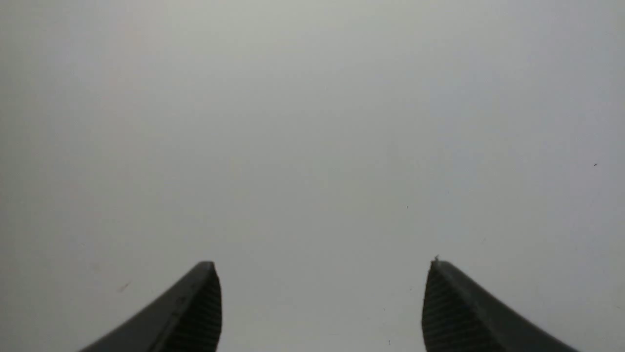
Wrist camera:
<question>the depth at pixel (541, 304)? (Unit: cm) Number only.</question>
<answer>61.9</answer>
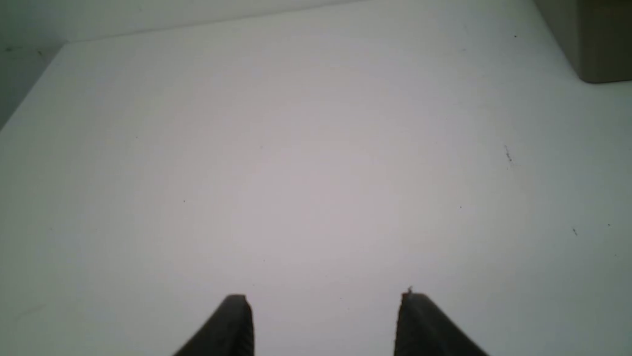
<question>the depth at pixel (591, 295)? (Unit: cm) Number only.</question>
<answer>26.5</answer>
